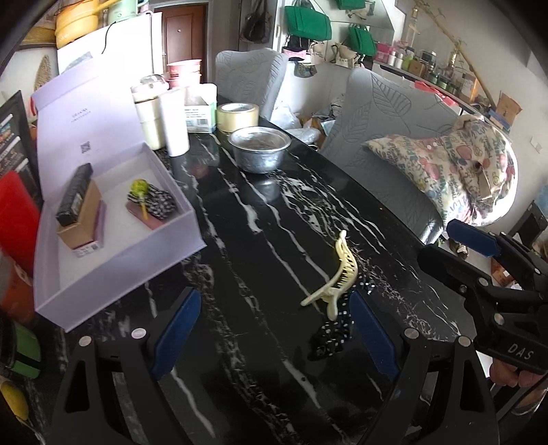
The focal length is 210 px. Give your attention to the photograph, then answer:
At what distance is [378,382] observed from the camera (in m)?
0.149

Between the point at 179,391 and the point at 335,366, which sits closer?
the point at 179,391

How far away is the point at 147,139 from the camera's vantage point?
0.346 meters

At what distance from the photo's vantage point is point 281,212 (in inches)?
11.24

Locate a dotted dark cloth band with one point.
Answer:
(334, 334)

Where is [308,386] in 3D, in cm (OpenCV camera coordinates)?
(3.2, 13.9, 15.0)

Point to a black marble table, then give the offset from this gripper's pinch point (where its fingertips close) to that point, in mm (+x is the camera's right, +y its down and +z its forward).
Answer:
[260,219], offset (-16, -51, 145)

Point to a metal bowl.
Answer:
(259,148)

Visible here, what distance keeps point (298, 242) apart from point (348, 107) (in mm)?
451

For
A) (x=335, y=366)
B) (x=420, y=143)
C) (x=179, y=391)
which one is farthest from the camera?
(x=420, y=143)

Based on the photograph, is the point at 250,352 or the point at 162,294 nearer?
the point at 250,352

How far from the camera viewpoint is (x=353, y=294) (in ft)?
0.352

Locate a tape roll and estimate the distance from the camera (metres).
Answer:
[237,116], 0.419 metres

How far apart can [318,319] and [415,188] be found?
0.391 m

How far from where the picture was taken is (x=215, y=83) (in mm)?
726

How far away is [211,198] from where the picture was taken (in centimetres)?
29.4

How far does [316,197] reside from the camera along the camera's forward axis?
1.029ft

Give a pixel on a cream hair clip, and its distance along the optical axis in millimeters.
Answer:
(337, 274), 208 millimeters

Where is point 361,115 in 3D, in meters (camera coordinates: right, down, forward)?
(0.234, -0.306, 0.458)

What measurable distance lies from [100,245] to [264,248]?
0.737 feet

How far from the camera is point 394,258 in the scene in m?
0.249

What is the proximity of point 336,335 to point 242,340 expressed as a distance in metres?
0.086

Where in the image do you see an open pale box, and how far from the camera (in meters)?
(113,239), 0.226 meters
